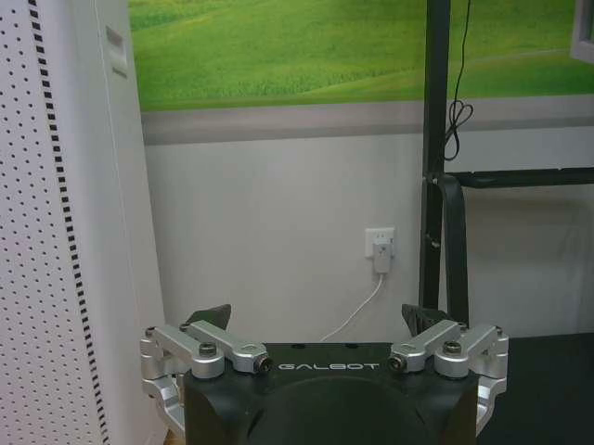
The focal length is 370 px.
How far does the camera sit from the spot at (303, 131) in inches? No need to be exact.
approximately 38 inches
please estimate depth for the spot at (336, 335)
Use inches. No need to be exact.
approximately 43 inches
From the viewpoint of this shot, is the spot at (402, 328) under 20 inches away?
no
